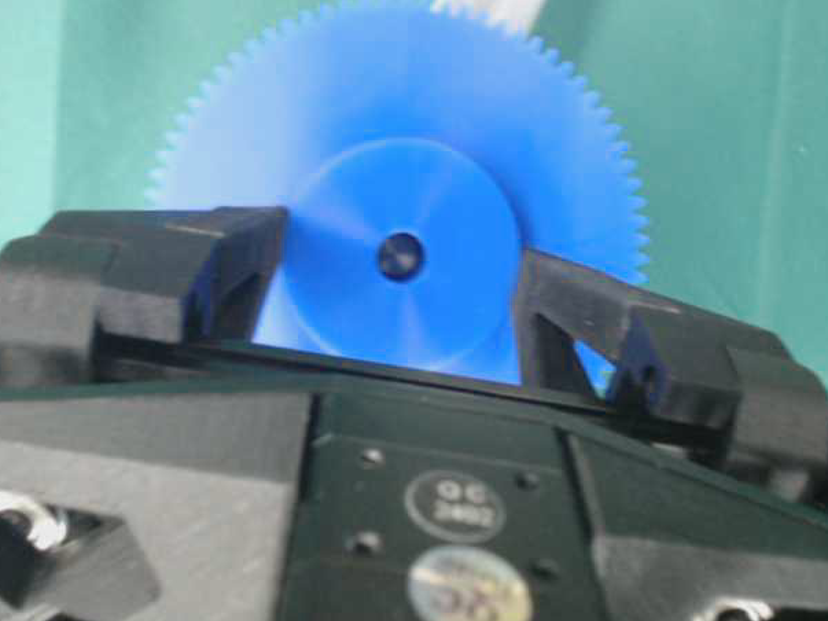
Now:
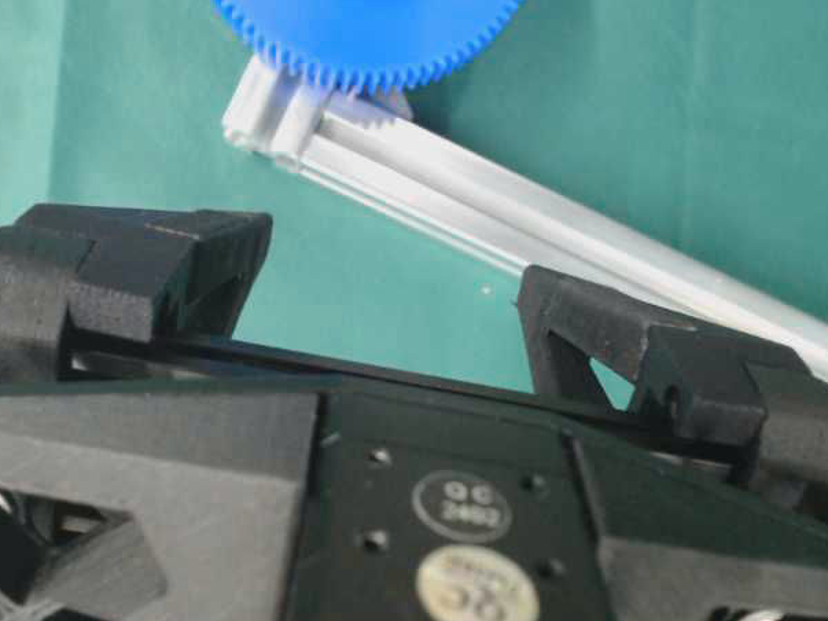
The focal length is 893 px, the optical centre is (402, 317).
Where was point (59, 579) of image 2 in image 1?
moved
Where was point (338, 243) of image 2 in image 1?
hidden
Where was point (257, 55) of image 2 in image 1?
hidden
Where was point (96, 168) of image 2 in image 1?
hidden
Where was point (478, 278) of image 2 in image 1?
hidden
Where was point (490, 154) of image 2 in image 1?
hidden
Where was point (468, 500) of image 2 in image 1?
moved
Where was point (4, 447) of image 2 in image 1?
moved
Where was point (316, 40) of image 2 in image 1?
hidden
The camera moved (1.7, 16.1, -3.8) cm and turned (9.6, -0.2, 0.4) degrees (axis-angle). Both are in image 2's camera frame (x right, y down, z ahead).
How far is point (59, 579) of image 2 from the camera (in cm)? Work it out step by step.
Match in image 1: it moved, so can't triangulate
Depth by eye ≈ 9.6 cm
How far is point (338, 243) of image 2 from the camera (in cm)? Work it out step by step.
Match in image 1: hidden, so can't triangulate
Depth by eye ≈ 31.8 cm
